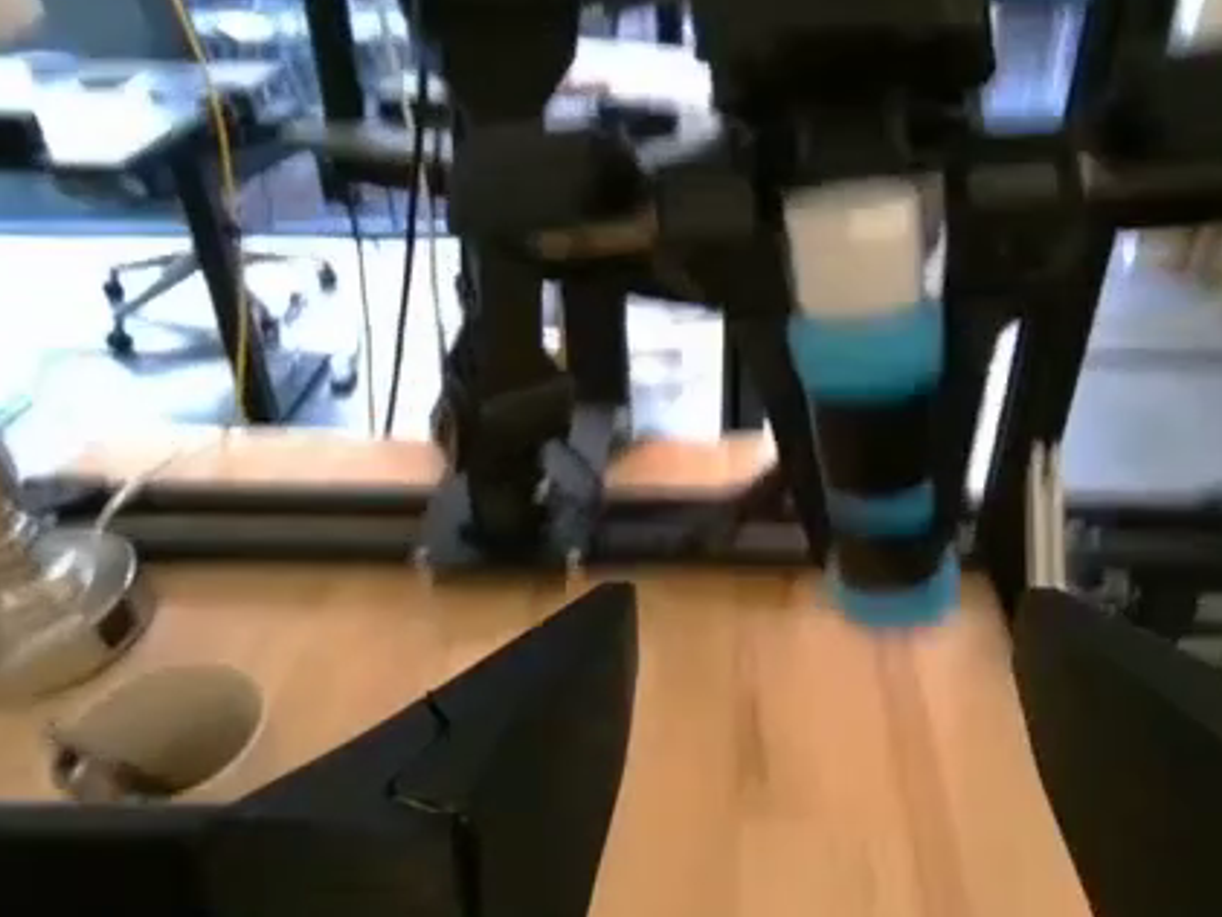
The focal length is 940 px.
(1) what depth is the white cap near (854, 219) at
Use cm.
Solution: about 18.1 cm
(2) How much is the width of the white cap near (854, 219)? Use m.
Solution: about 0.026 m
